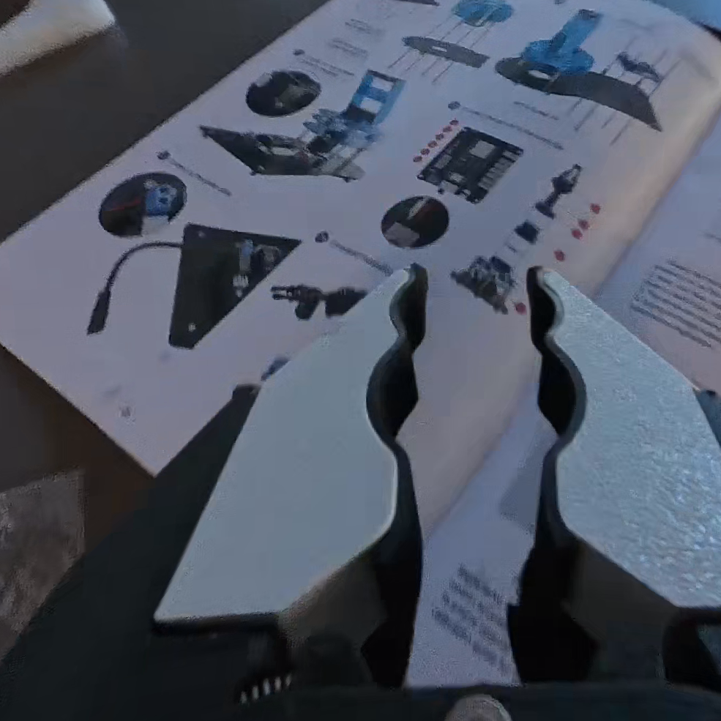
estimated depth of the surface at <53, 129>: 295 mm
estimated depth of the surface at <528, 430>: 183 mm
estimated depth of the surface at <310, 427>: 92 mm
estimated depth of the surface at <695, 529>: 66 mm
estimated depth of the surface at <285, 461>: 87 mm
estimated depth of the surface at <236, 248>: 241 mm
